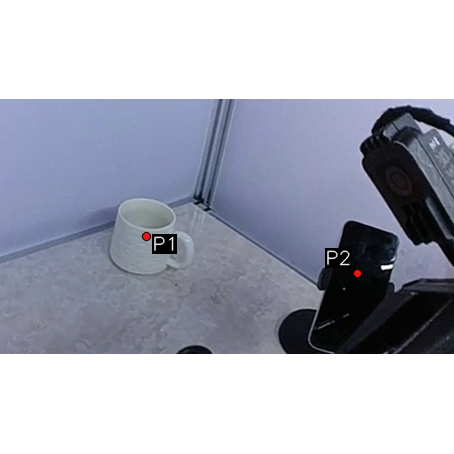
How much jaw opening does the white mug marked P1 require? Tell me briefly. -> Just about 120 mm.
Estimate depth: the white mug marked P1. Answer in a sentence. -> I'd say 578 mm.
